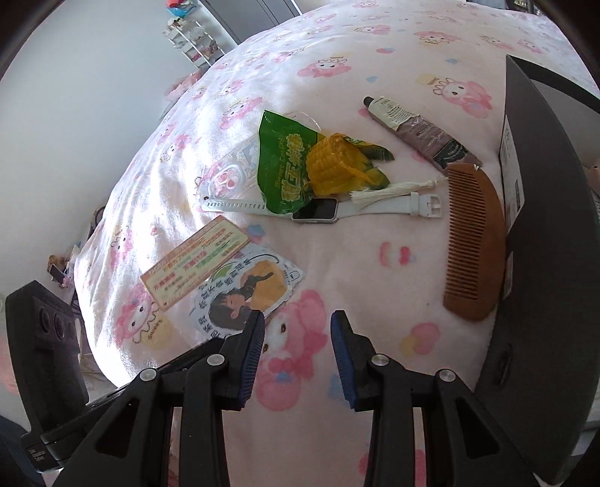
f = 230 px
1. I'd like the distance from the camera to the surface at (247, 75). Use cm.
36.0 centimetres or so.
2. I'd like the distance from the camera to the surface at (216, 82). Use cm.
43.3 centimetres or so.
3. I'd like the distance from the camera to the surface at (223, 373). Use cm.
7.3 centimetres or so.
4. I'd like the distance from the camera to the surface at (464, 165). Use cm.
13.2 centimetres or so.
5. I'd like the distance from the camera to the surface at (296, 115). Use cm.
23.1 centimetres or so.
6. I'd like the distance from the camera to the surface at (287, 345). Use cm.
15.4 centimetres or so.
